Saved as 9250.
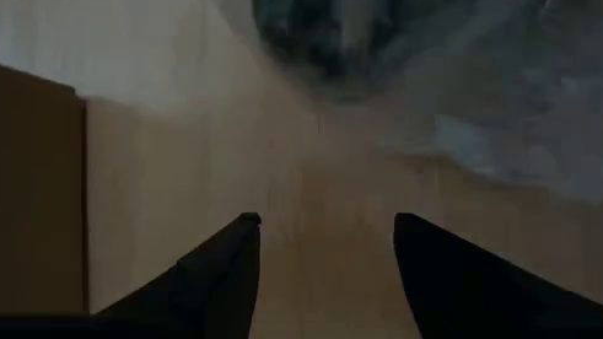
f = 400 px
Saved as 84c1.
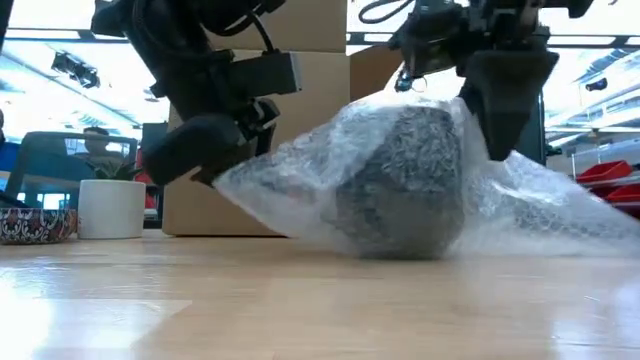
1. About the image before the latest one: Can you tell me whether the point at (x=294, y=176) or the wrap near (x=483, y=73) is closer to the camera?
the wrap near (x=483, y=73)
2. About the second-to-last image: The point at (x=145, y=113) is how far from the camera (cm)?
19.2 cm
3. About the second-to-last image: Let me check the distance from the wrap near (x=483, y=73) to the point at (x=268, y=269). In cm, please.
10.4 cm
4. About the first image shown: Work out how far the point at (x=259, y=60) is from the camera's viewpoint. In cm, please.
16.9 cm
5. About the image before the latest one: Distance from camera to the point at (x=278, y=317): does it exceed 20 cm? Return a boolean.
false
